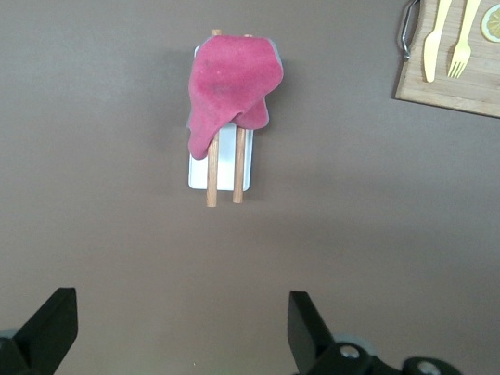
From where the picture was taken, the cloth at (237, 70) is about 0.476 m away.
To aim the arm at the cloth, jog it 0.051 m right and 0.174 m up.
